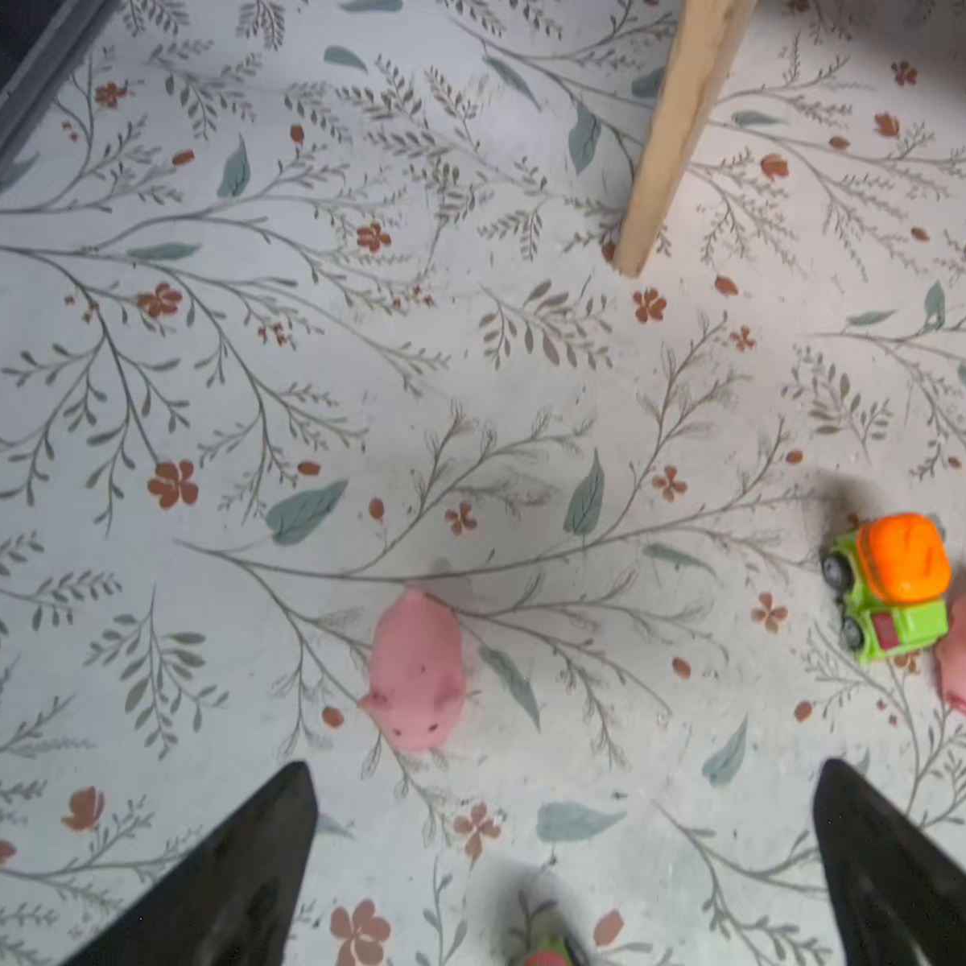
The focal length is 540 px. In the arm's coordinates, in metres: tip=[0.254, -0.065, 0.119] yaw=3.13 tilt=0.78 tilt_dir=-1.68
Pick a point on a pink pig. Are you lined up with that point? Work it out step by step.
Pink pig: at (419, 674)
Spot straight below the gripper: (530, 729)
Offset right in the picture ≈ -0.038 m
Offset up in the picture ≈ 0.019 m
Picture right, in the arm's axes = (cos(yaw), sin(yaw)) = (cos(3.13), sin(3.13)) = (-1.000, 0.012)
Picture up, in the arm's axes = (-sin(yaw), cos(yaw)) = (-0.012, -1.000)
Move = offset right × picture right + offset up × picture up = -0.038 × (-1.000, 0.012) + 0.019 × (-0.012, -1.000) = (0.038, -0.019) m
New position = tip + move = (0.254, -0.065) + (0.038, -0.019) = (0.292, -0.084) m
Distance to move = √(0.038² + (-0.019)²) = 0.042 m
Lined up (within 0.02 m)? 0.042 ≥ 0.02, so no
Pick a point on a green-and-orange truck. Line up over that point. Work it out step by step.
Green-and-orange truck: at (893, 589)
Spot straight below the gripper: (530, 729)
Offset right in the picture ≈ 0.127 m
Offset up in the picture ≈ 0.043 m
Picture right, in the arm's axes = (cos(yaw), sin(yaw)) = (cos(3.13), sin(3.13)) = (-1.000, 0.012)
Picture up, in the arm's axes = (-sin(yaw), cos(yaw)) = (-0.012, -1.000)
Move = offset right × picture right + offset up × picture up = 0.127 × (-1.000, 0.012) + 0.043 × (-0.012, -1.000) = (-0.128, -0.041) m
New position = tip + move = (0.254, -0.065) + (-0.128, -0.041) = (0.126, -0.106) m
Distance to move = √((-0.128)² + (-0.041)²) = 0.134 m
Lined up to begin with (within 0.02 m)? 0.134 ≥ 0.02, so no
